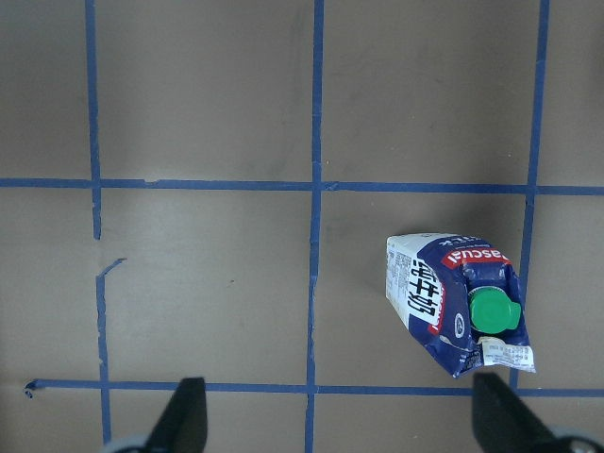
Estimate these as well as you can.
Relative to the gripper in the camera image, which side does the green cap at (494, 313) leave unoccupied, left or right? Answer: Left.
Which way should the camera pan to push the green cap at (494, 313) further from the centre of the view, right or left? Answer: Left.
